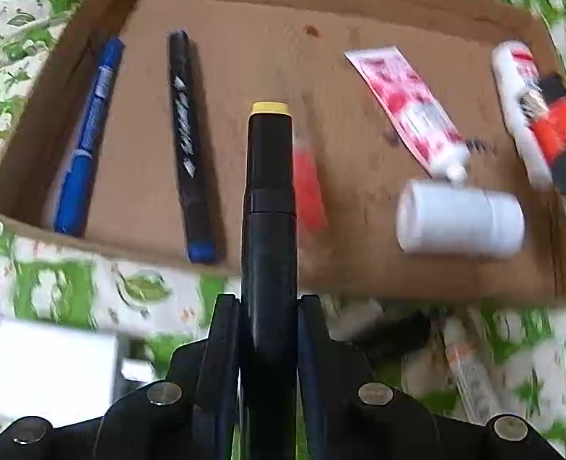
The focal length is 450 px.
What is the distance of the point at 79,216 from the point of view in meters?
0.21

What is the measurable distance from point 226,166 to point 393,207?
0.09 metres

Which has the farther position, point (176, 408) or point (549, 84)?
point (549, 84)

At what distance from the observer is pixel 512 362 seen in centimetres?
19.7

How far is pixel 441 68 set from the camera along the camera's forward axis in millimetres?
265

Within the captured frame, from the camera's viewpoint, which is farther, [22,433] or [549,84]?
[549,84]

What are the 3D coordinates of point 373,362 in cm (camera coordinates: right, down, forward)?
(4.1, 6.0, 19.2)

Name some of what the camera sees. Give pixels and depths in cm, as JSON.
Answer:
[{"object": "white charger block", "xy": [55, 377], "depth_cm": 15.7}, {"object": "blue pen", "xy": [87, 142], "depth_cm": 21.9}, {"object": "pink-patterned tube", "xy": [408, 110], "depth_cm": 22.9}, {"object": "cardboard tray", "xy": [141, 232], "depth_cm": 20.9}]

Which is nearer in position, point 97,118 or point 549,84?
point 549,84

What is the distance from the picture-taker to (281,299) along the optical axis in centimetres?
11.4

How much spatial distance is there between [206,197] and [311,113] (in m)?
0.08

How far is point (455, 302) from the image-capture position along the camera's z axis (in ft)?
0.65

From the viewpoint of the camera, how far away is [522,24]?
258 millimetres

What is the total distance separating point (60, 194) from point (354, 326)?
0.16 metres

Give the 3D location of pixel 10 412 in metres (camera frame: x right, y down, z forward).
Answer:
(-0.112, 0.079, 0.148)

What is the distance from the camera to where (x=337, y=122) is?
0.788ft

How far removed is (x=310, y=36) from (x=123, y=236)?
173 mm

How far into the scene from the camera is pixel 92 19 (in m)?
0.24
